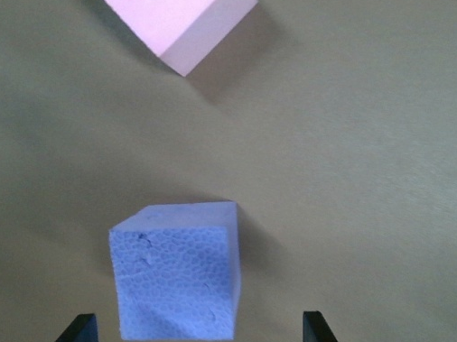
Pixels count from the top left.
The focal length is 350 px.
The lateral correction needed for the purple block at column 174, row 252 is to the left.
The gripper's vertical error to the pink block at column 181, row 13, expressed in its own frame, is 13.7 centimeters up.
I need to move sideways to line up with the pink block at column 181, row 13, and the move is 0.8 centimeters left.
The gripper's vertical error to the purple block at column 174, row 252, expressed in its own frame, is 3.1 centimeters up.
